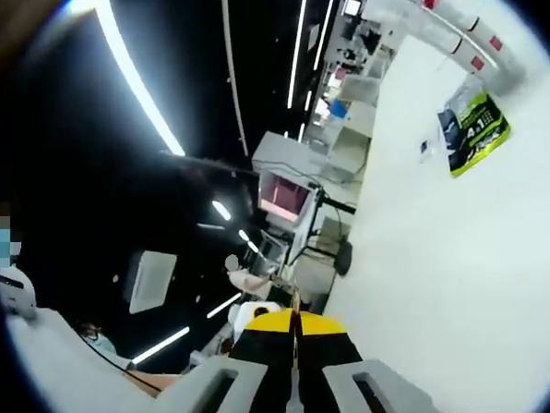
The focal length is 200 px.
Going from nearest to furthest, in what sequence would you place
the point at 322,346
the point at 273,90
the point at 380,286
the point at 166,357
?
1. the point at 322,346
2. the point at 380,286
3. the point at 166,357
4. the point at 273,90

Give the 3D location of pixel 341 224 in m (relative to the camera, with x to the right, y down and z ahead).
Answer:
(0.704, 0.181, 1.970)

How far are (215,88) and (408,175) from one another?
3144mm

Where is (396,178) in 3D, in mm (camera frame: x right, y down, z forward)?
(258, -64, 359)

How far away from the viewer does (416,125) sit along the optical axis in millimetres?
312

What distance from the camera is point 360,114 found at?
228.4 centimetres

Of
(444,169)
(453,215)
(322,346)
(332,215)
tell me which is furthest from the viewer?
(332,215)

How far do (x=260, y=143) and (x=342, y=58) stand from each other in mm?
3481

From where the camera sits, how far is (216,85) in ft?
8.37

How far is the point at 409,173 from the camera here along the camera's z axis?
30.5 centimetres

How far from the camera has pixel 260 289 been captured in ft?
7.12

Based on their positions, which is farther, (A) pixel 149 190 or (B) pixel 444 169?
(A) pixel 149 190

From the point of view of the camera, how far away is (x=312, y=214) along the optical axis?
694 mm

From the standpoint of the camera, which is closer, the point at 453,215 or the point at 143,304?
the point at 453,215

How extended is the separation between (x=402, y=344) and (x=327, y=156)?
3879mm

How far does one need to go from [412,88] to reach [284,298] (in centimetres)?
235.7

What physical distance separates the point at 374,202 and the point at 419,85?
1.141 ft

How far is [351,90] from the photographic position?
5.187 ft

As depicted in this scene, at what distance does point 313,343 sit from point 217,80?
331.1 cm

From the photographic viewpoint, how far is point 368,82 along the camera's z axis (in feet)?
4.58

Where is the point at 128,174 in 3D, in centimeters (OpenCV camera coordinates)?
(-162.0, -38.8, 169.3)

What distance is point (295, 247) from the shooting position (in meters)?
0.80

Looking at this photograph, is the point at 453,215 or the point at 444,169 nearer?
the point at 453,215
